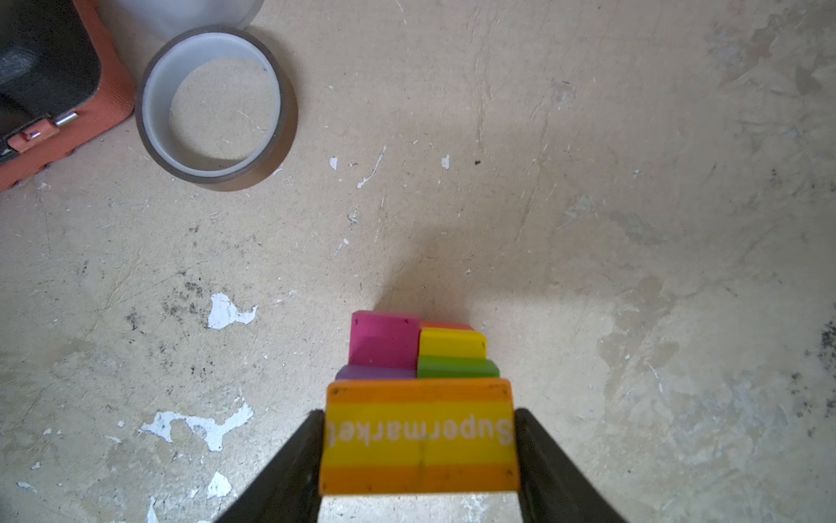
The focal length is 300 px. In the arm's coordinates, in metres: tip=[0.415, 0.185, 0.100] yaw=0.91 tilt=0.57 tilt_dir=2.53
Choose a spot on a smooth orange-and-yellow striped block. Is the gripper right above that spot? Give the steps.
Smooth orange-and-yellow striped block: pixel (418, 446)
Spot straight below the gripper: (414, 428)
Gap right in the picture ≈ 0.002 m
Gap up in the picture ≈ -0.001 m
Picture right, in the arm's axes = (cos(yaw), sin(yaw)) = (cos(0.91), sin(0.91)) = (0.614, 0.790)
Picture up, in the arm's axes = (-sin(yaw), cos(yaw)) = (-0.790, 0.614)
Move = gap right × picture right + gap up × picture up = 0.002 × (0.614, 0.790) + (-0.001) × (-0.790, 0.614) = (0.002, 0.001) m
New position = tip + move = (0.415, 0.185) + (0.002, 0.001) = (0.417, 0.186) m
Distance to move = √(0.002² + 0.001²) = 0.002 m
Lined up (within 0.02 m)? 0.002 < 0.02, so yes
